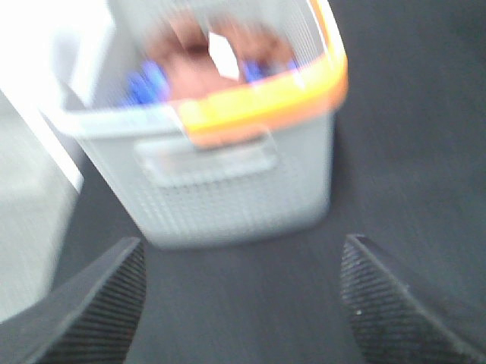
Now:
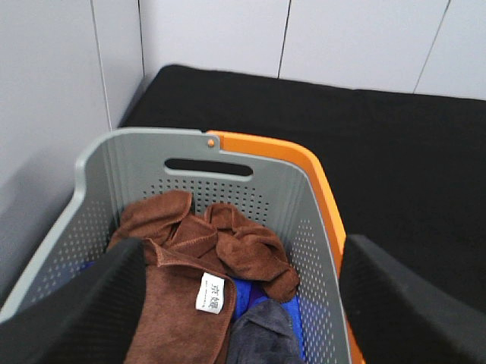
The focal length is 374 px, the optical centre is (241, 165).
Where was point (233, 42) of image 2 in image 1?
out of view
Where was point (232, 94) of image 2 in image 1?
out of view
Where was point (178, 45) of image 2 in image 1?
out of view
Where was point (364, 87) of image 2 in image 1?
out of view
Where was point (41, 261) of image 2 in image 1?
[99, 58]
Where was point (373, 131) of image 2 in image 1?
out of view
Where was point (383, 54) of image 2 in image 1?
out of view
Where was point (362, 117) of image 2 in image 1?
out of view
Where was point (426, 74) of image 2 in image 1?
out of view
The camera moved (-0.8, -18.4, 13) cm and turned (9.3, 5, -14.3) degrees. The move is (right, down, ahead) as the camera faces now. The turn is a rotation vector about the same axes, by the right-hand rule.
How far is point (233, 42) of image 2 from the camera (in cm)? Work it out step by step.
In image 1: out of view, so can't triangulate
Depth ≈ 103.3 cm
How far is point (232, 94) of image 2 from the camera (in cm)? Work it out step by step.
In image 1: out of view, so can't triangulate
Depth ≈ 96.3 cm
